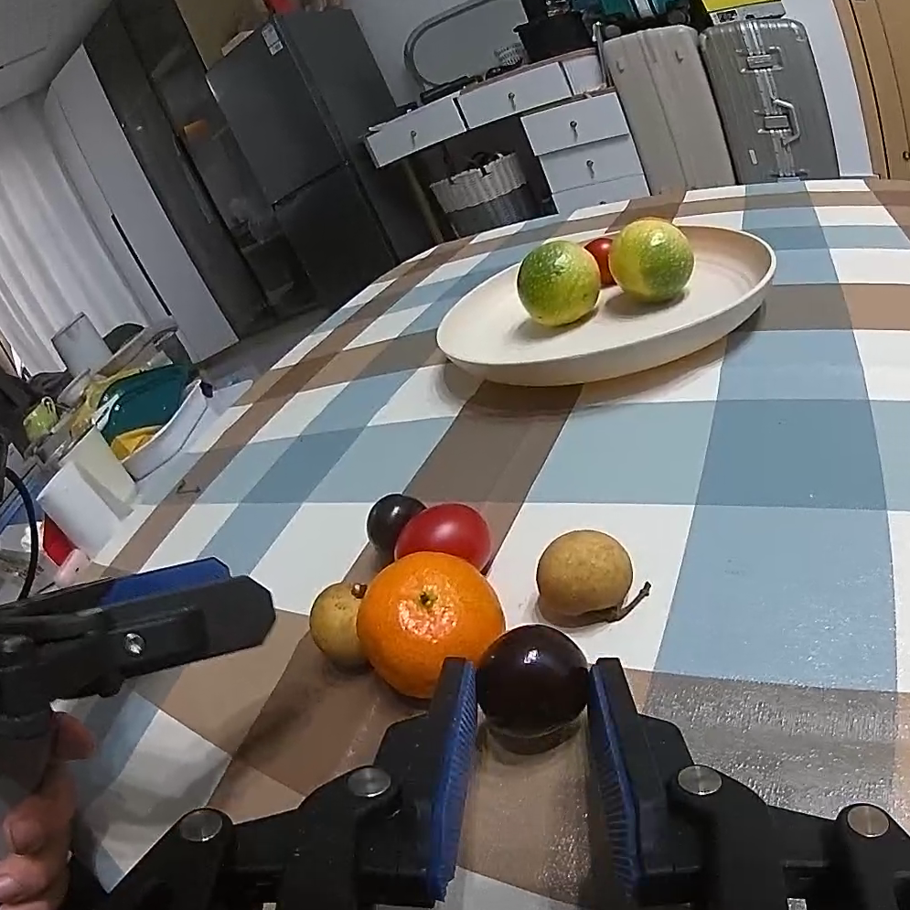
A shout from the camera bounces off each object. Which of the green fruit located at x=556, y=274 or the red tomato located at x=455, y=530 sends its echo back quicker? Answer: the red tomato
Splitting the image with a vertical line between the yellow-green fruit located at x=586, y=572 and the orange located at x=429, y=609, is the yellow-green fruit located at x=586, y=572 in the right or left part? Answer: right
